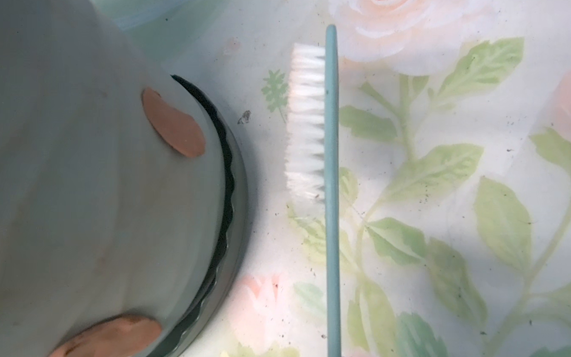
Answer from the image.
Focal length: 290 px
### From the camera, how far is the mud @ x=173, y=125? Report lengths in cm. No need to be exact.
Somewhere near 15 cm.

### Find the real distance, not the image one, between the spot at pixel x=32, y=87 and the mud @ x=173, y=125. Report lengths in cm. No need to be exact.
I'd say 5 cm.

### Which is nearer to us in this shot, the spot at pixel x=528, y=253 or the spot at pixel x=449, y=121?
Looks like the spot at pixel x=528, y=253.

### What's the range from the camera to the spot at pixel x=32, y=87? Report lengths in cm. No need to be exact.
It's roughly 11 cm from the lens.

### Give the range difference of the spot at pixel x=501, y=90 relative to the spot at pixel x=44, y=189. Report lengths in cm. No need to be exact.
Roughly 6 cm farther from the camera.

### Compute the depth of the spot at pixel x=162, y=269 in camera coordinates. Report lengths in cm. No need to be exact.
Roughly 14 cm from the viewpoint.

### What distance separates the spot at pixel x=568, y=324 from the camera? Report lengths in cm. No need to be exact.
Looks like 11 cm.

